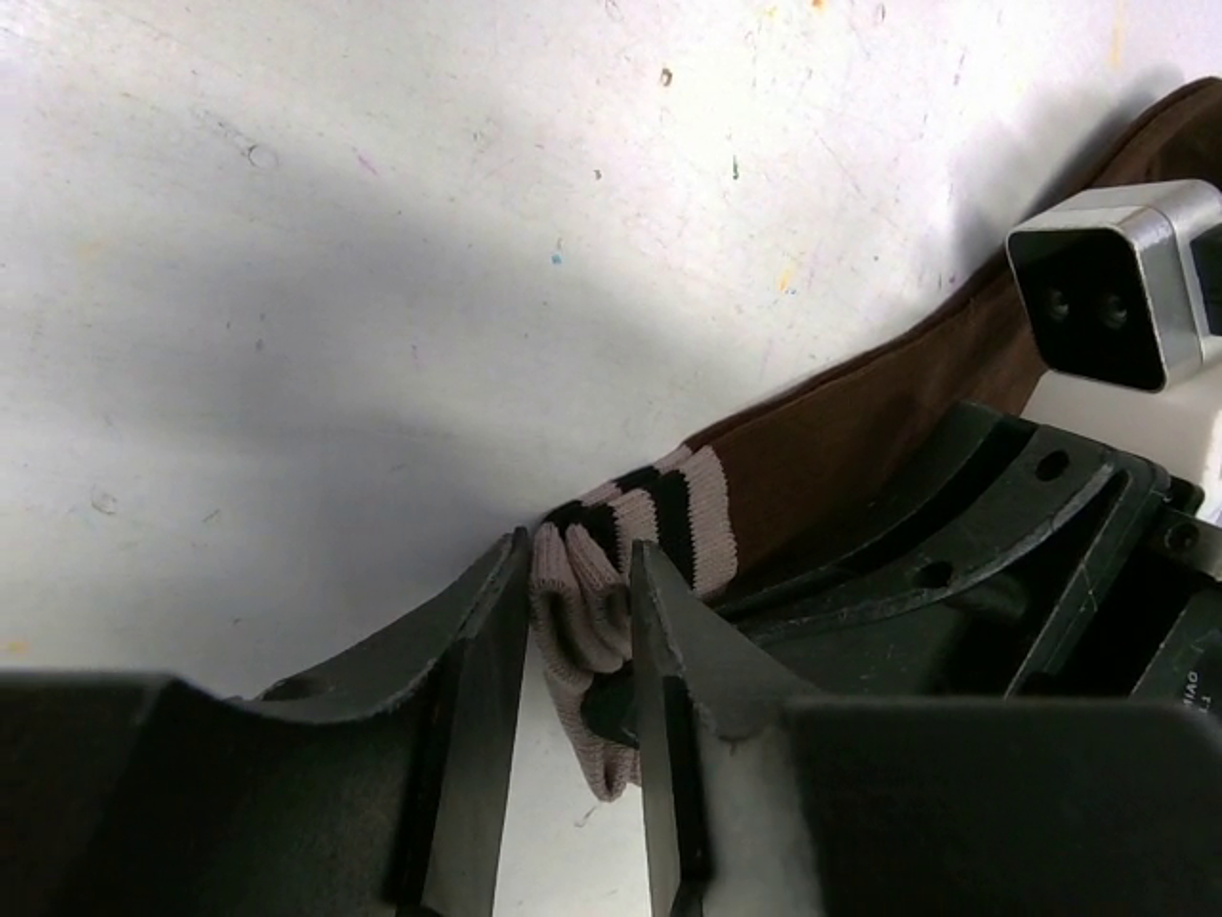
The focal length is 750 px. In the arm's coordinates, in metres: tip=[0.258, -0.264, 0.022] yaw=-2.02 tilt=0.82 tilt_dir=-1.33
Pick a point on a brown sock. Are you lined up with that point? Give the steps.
Brown sock: at (760, 482)
Going straight down, the gripper lands at: (574, 549)
Offset right in the image ≈ 0.057 m
Offset up in the image ≈ -0.001 m
Image right, in the arm's axes = (cos(yaw), sin(yaw)) = (cos(-2.02), sin(-2.02)) = (-0.434, -0.901)
Image up, in the arm's axes = (-sin(yaw), cos(yaw)) = (0.901, -0.434)
Move = offset right · image right + offset up · image up = 0.057 · (-0.434, -0.901) + (-0.001) · (0.901, -0.434) = (-0.026, -0.051) m
Goal = tip + move = (0.258, -0.264) + (-0.026, -0.051) = (0.232, -0.315) m
Length of the move = √((-0.026)² + (-0.051)²) = 0.057 m
Lined up (within 0.02 m)? 0.057 ≥ 0.02, so no
